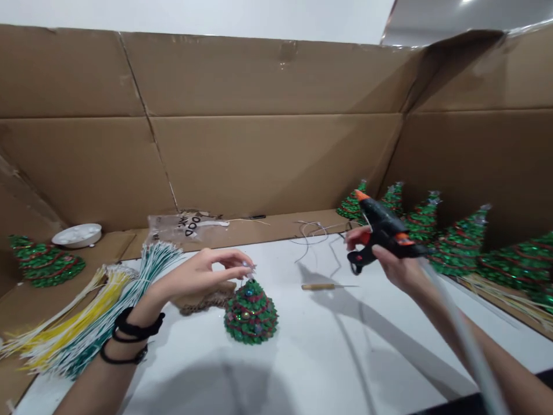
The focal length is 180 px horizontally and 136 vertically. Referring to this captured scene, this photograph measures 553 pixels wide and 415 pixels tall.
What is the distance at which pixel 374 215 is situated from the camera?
256 millimetres

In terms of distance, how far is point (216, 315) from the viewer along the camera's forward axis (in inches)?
13.76

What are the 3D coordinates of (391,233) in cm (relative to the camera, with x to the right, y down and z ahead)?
(12.9, 4.1, 24.2)

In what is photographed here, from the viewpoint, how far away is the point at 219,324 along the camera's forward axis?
337 millimetres

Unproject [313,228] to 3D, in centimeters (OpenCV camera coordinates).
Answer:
(12.0, 9.7, 66.2)

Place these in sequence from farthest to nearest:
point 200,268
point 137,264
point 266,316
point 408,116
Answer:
point 408,116
point 137,264
point 266,316
point 200,268

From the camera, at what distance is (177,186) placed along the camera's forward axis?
1.741 ft

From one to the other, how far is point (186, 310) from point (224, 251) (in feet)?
0.81

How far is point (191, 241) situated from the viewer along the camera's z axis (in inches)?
21.20

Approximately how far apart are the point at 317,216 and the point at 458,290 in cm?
41.3

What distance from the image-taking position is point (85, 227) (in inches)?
18.92

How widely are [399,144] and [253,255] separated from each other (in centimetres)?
67.3

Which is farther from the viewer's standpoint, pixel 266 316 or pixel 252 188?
pixel 252 188

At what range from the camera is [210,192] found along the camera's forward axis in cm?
58.9

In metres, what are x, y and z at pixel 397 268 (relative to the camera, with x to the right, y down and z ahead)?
(0.137, 0.094, 0.244)

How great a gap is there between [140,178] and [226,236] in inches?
13.80

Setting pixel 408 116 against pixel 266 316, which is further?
pixel 408 116

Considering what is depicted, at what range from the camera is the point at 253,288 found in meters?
0.26

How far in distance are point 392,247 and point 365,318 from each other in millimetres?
276

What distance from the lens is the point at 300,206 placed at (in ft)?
2.51

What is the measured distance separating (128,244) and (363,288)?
650mm

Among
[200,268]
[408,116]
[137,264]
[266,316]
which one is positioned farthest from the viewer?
[408,116]
